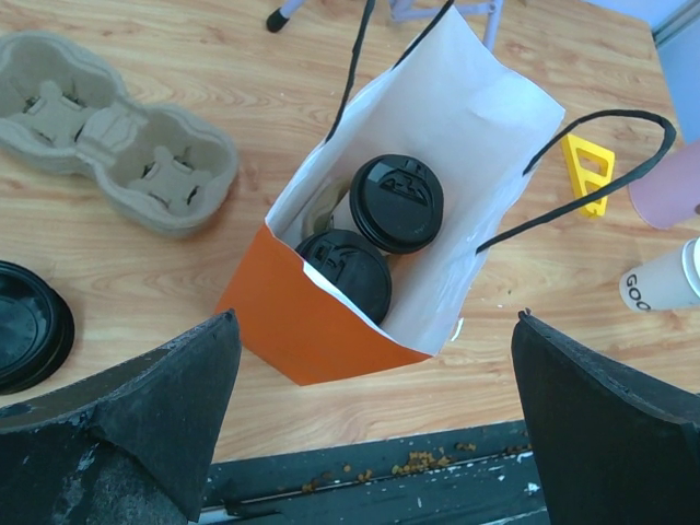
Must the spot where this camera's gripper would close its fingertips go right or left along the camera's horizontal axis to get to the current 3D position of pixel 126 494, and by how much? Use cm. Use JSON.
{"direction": "left", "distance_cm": 4.7}

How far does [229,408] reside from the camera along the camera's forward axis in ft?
1.46

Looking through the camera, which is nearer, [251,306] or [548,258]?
[251,306]

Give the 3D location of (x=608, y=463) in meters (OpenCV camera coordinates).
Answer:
(0.048, 0.037, 0.084)

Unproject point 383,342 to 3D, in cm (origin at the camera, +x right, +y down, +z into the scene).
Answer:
(1.8, 4.3, 25.0)

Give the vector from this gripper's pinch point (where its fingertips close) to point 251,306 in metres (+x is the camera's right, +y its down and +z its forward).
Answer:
(-0.077, 0.012, 0.187)

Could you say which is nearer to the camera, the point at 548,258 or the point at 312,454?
the point at 312,454

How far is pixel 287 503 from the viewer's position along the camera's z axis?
438mm

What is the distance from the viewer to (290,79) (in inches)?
22.57

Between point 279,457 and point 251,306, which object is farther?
point 279,457

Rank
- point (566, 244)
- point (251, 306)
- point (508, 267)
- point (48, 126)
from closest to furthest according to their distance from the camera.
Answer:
point (251, 306) < point (48, 126) < point (508, 267) < point (566, 244)

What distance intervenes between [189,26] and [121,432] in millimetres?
571

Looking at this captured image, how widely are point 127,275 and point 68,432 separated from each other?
0.42m

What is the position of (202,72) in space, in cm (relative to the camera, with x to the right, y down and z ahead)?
(-16.2, -21.1, 53.6)

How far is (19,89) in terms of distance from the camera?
419 mm

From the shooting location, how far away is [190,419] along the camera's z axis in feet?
0.36

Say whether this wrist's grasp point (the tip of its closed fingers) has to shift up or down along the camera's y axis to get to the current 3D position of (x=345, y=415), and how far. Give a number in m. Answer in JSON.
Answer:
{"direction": "down", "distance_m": 0.136}

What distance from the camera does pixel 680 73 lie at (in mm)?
890

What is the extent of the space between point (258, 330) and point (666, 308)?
558mm

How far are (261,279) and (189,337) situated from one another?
0.16 m

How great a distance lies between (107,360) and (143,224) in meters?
0.13

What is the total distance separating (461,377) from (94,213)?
0.41 meters

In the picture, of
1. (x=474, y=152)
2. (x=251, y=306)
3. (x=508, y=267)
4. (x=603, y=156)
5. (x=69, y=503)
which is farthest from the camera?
(x=603, y=156)

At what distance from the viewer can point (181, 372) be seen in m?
0.10

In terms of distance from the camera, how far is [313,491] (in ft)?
1.49

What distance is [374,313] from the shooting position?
1.217 feet

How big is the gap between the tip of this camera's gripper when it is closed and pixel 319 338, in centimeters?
16.1
